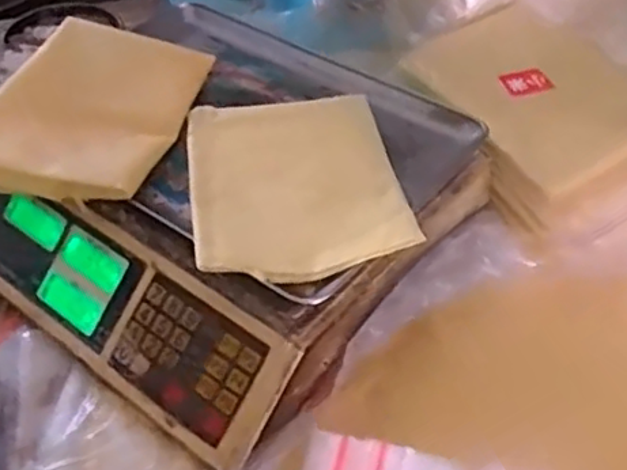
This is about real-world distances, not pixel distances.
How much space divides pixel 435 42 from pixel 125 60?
0.290 metres

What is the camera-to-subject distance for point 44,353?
1.905ft

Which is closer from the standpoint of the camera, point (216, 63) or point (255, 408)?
point (255, 408)

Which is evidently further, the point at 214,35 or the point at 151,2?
the point at 151,2

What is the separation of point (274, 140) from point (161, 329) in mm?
172

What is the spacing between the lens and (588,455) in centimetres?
57.0

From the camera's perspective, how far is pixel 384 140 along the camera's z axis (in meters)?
0.616

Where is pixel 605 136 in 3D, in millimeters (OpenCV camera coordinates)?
(238, -81, 644)

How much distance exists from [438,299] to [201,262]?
8.32 inches

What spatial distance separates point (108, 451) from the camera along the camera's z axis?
0.526 meters

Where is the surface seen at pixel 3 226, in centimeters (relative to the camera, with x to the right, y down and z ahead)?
(-25.0, -0.7, 61.3)

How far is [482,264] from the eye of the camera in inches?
24.78

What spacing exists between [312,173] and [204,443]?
0.207m

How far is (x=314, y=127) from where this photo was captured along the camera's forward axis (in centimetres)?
61.4

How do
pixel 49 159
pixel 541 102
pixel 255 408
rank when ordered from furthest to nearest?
pixel 541 102
pixel 49 159
pixel 255 408

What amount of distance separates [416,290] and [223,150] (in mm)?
185

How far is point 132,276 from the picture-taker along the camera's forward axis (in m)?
0.554

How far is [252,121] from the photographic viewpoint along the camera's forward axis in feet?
2.046

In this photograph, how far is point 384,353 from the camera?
0.579m

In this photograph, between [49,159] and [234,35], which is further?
[234,35]

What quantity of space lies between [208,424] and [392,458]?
23.6cm

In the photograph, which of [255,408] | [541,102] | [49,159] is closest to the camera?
[255,408]

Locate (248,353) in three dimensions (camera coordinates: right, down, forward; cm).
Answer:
(-4.3, 7.8, 50.9)
